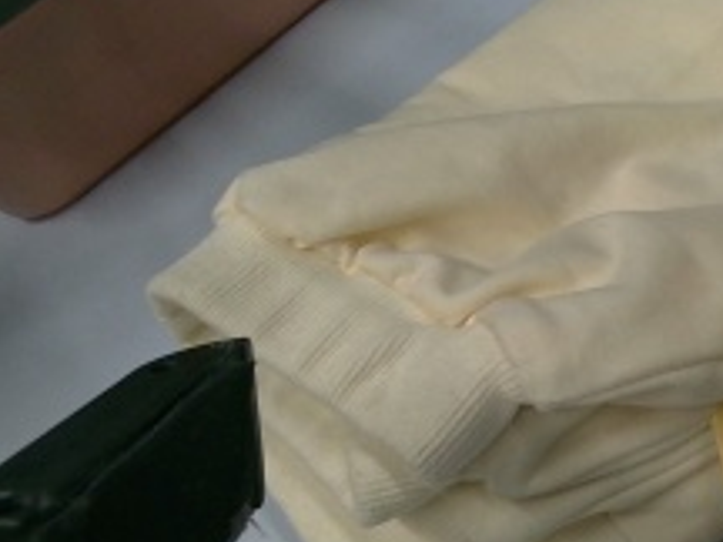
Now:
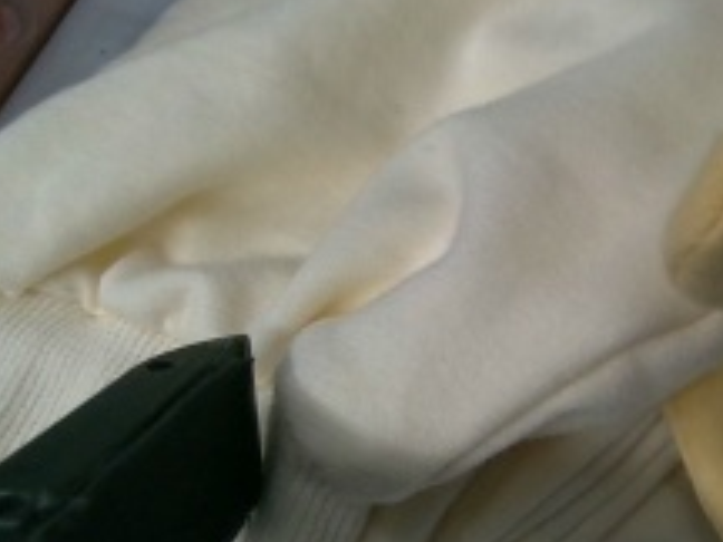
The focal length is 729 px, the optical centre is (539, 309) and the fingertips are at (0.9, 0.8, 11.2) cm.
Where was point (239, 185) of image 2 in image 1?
[452, 217]
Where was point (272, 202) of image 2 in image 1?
[469, 233]
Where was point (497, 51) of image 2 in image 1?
[639, 180]
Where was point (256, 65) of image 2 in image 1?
[488, 148]
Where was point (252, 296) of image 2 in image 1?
[461, 277]
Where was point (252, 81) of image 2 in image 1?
[484, 157]
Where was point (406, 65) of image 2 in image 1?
[578, 172]
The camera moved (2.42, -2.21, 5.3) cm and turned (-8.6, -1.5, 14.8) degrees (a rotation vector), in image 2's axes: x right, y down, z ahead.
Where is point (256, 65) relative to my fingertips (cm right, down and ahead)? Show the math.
Match in image 1: (488, 148)
Lens distortion: small
Without the rotation = (488, 148) rotated by (8.6, 1.5, -14.8) degrees = (450, 47)
Disparity in x = 450 - 256 = 194 px
Pixels from centre = 450 - 539 = -89 px
Depth = (focal length * move right - pixels from centre * move ahead) / disparity = (729 * 2.42 - (-89) * 5.3) / 194 = (1764.18 - (-471.7)) / 194 = 2235.88 / 194 = 11.5 cm
Right of the camera = (x - centre x) * depth / focal length = (256 - 539) * 11.5 / 729 = -4.5 cm
Down from the camera = (y - centre y) * depth / focal length = (65 - 309) * 11.5 / 729 = -3.8 cm
Offset = (right, down, depth) - fingertips = (-4.5, -3.8, 11.5) - (0.9, 0.8, 11.2) = (-5.4, -4.6, 0.3) cm
Between the fingers? no
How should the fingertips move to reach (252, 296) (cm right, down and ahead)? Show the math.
Match in image 1: (461, 277)
Lens distortion: small
Without the rotation = (461, 277) rotated by (8.6, 1.5, -14.8) degrees = (459, 186)
Disparity in x = 459 - 252 = 207 px
Pixels from centre = 459 - 539 = -80 px
Depth = (focal length * move right - pixels from centre * move ahead) / disparity = (729 * 2.42 - (-80) * 5.3) / 207 = (1764.18 - (-424)) / 207 = 2188.18 / 207 = 10.6 cm
Right of the camera = (x - centre x) * depth / focal length = (252 - 539) * 10.6 / 729 = -4.2 cm
Down from the camera = (y - centre y) * depth / focal length = (296 - 309) * 10.6 / 729 = -0.2 cm
Offset = (right, down, depth) - fingertips = (-4.2, -0.2, 10.6) - (0.9, 0.8, 11.2) = (-5.1, -1.0, -0.6) cm
Between the fingers? no
